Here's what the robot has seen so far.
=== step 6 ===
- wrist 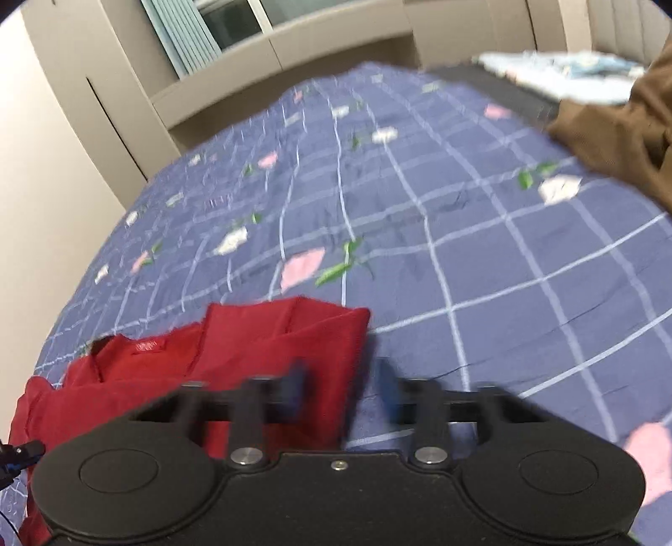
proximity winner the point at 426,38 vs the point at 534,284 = point at 534,284
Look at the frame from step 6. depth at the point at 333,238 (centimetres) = 28
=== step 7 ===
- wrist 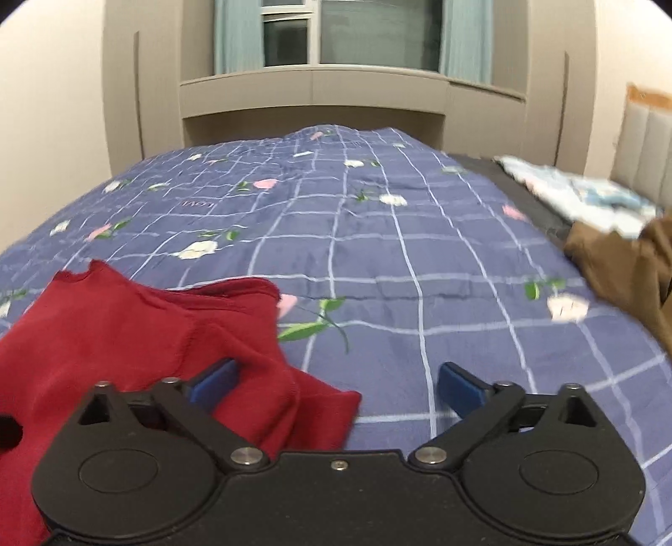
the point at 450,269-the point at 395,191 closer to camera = point at 450,269
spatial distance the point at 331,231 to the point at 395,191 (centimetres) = 18
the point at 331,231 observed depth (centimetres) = 31
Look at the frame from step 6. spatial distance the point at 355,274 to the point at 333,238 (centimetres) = 6
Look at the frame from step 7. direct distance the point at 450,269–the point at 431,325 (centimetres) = 8
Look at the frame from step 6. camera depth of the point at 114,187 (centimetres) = 145
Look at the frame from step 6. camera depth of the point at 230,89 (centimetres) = 123
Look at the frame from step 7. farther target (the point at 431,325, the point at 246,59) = point at 246,59
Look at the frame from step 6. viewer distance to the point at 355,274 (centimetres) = 23
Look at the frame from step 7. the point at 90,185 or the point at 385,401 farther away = point at 90,185
